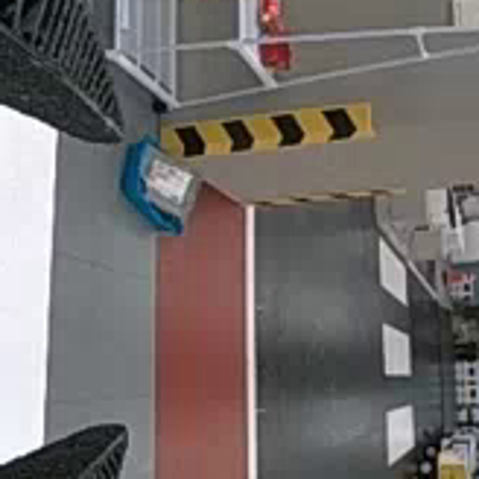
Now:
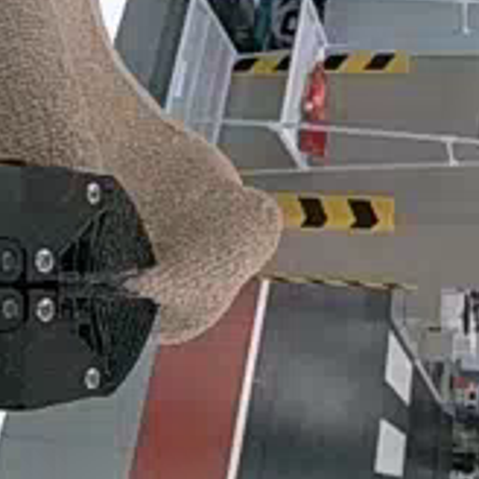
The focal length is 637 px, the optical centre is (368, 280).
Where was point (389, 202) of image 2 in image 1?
[365, 108]
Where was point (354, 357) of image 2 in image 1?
[348, 269]
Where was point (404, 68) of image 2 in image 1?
out of view
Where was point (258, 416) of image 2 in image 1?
[265, 340]
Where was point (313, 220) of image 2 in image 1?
[290, 138]
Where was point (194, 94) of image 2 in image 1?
[142, 22]
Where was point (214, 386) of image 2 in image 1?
[219, 320]
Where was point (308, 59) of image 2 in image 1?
out of view
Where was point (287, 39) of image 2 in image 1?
out of view
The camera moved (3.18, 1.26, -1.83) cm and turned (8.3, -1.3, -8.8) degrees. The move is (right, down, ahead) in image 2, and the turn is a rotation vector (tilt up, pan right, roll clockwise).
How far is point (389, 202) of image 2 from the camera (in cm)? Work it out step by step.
Same point in image 1: (365, 108)
Lens distortion: small
Corrected for the turn = (365, 108) rotated by (-8.3, 1.3, 8.8) degrees = (398, 206)
Disparity in x = 398 − 389 = 9 px, too small to triangulate
Depth ≈ 225.3 cm
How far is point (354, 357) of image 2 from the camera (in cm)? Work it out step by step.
Same point in image 1: (348, 269)
Lens distortion: small
Corrected for the turn = (348, 269) rotated by (-8.3, 1.3, 8.8) degrees = (357, 359)
Disparity in x = 357 − 354 = 3 px, too small to triangulate
Depth ≈ 537.4 cm
